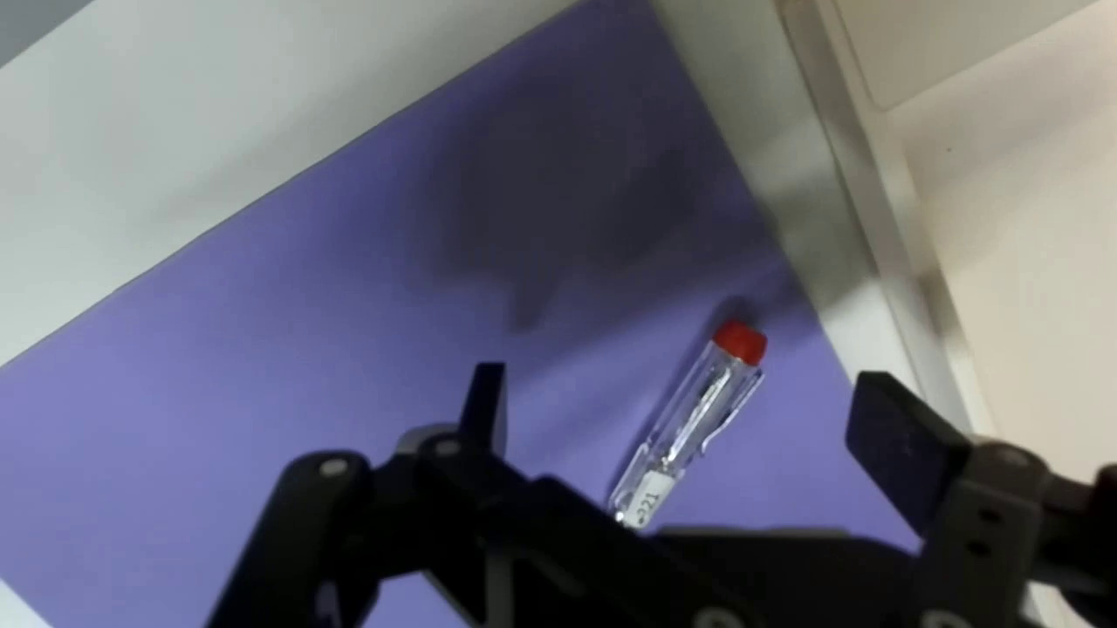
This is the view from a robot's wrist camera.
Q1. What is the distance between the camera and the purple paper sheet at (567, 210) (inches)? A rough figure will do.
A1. 7 in

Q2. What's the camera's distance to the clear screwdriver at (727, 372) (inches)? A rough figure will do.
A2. 7 in

